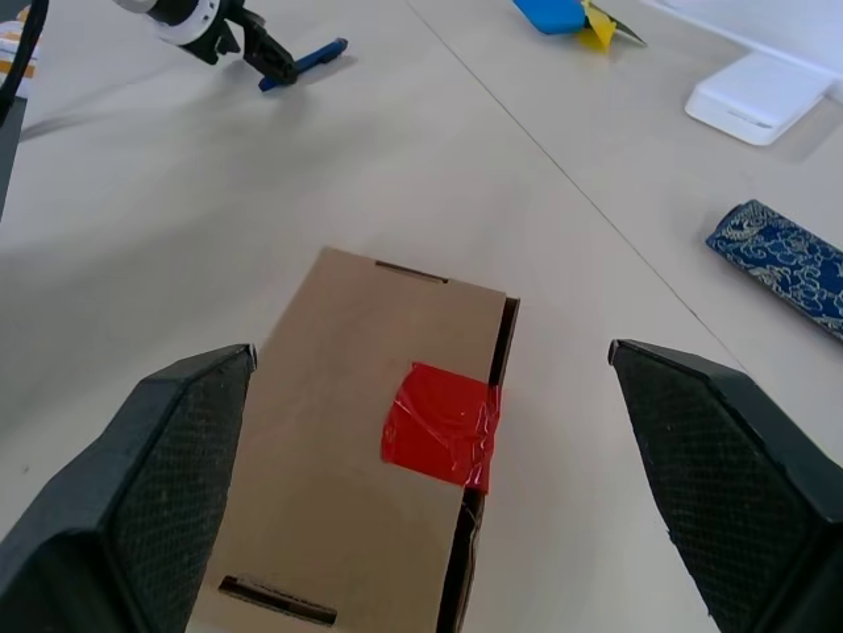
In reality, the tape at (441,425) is 1.5 inches wide.
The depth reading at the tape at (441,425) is 7.3 inches.
